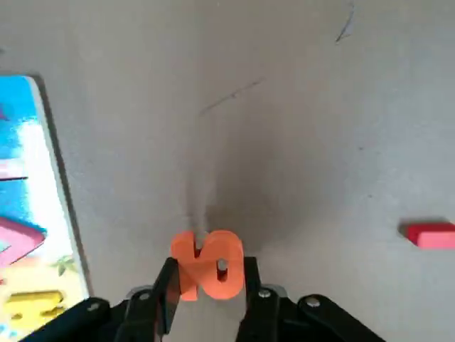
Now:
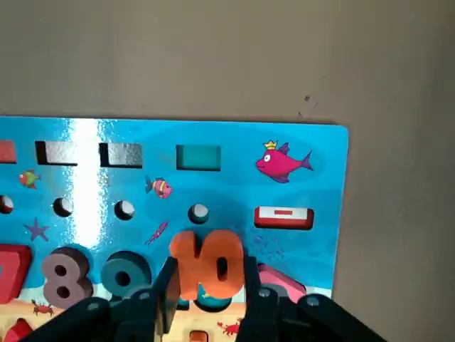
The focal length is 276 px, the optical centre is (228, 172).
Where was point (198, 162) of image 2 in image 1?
out of view
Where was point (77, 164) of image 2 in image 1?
out of view
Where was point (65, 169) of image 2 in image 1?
out of view
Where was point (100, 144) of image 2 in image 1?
out of view
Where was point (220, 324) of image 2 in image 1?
out of view
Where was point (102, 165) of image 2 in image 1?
out of view
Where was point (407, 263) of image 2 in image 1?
[143, 198]
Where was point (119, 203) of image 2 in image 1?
out of view
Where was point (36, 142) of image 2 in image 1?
out of view
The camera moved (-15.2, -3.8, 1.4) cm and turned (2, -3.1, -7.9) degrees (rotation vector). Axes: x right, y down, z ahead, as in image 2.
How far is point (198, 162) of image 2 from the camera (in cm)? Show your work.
Same point in image 1: out of view, so can't triangulate
Depth ≈ 15.6 cm
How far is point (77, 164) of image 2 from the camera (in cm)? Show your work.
Same point in image 1: out of view, so can't triangulate
Depth ≈ 16.2 cm
